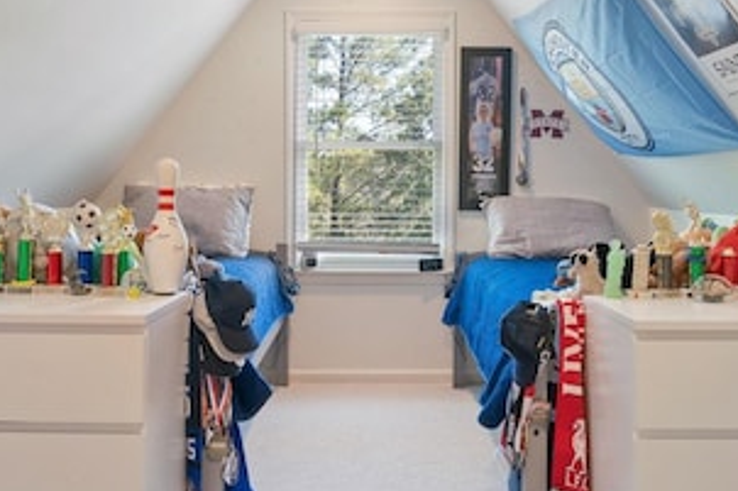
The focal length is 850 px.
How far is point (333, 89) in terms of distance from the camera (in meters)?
4.36

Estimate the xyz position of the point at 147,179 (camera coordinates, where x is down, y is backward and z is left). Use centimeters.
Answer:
(-33, -425, 110)

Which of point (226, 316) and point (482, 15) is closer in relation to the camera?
point (226, 316)

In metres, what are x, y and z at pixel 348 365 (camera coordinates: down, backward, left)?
(0.59, -4.26, 0.10)

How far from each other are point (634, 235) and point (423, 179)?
1089 mm

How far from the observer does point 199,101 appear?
4255 mm

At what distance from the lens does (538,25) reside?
11.9 feet

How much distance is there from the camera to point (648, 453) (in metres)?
1.74

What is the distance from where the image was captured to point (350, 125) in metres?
4.38

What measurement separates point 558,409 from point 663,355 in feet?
1.39

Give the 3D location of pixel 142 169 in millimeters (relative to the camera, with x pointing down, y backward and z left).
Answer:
(-382, -4257, 1123)

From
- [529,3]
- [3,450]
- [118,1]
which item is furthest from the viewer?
[529,3]

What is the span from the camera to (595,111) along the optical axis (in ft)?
12.3

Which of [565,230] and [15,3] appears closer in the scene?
[15,3]

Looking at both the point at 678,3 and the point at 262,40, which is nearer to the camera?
the point at 678,3

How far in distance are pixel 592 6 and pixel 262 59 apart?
6.18ft

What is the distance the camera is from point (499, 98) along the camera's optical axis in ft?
13.9

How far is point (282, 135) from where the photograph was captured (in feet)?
14.0

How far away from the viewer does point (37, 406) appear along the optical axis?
175cm

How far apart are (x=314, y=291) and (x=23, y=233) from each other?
2.13 m

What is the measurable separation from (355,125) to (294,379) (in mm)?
1314

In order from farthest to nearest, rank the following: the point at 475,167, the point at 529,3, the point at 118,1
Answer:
the point at 475,167
the point at 529,3
the point at 118,1

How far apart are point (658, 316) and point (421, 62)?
9.18 feet
